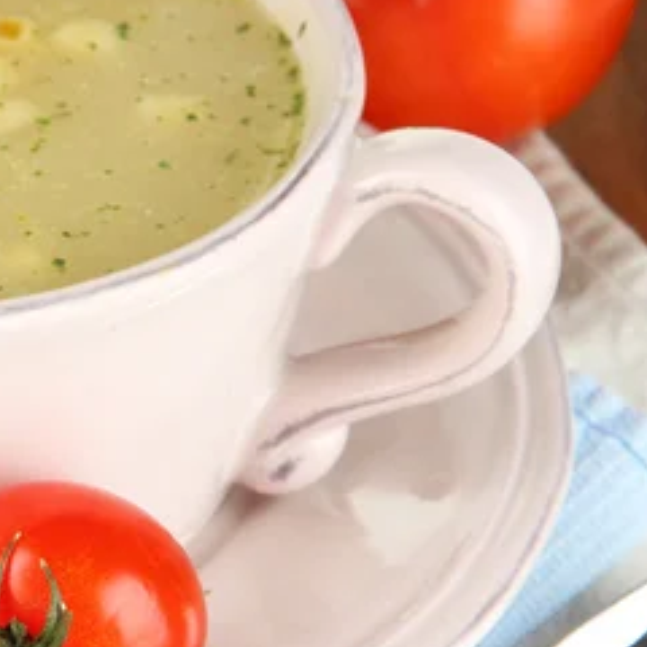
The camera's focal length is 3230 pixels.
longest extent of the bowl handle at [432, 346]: 4.6 cm
